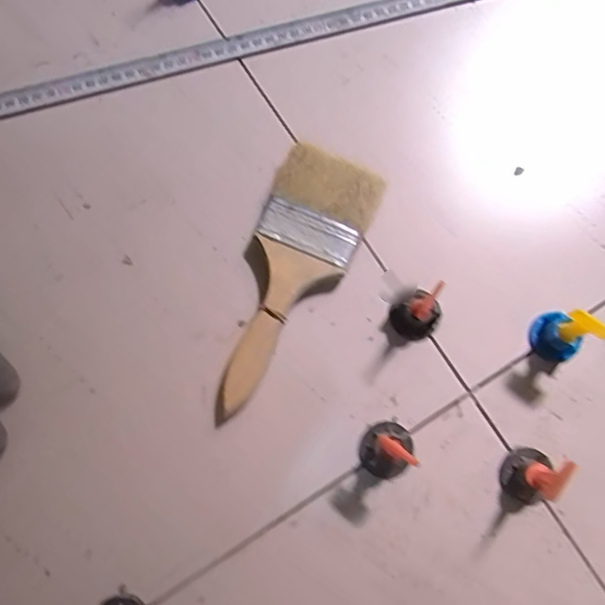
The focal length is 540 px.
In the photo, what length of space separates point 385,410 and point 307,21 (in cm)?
29.7

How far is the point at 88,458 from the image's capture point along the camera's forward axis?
0.340 m

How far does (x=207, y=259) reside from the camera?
0.372 m

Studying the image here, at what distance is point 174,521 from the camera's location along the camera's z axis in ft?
1.093

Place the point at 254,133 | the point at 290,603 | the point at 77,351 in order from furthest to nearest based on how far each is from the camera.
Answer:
the point at 254,133, the point at 77,351, the point at 290,603

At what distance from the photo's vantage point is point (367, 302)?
36.5cm

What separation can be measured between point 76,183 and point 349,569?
31.7 cm

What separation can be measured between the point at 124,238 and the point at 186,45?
0.158 m

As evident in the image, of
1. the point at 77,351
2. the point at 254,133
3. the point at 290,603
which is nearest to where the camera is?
the point at 290,603

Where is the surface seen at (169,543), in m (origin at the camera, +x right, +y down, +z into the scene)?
(-0.082, 0.148, 0.330)

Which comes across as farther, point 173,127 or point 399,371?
point 173,127

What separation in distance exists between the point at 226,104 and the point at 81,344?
20.2 centimetres

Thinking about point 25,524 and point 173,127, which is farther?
point 173,127

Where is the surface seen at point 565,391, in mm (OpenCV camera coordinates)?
(171, 58, 350)

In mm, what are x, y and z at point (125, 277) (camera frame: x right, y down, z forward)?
(-121, -17, 369)

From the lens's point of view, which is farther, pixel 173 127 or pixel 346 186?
pixel 173 127

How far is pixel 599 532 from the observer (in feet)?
1.080

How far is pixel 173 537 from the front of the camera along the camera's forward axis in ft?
1.086

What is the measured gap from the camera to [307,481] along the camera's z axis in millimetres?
339

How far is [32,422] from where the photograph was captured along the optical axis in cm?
34.6

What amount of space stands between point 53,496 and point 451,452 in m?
0.250

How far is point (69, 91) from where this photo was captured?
0.399 meters

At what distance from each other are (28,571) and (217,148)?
30.1 centimetres
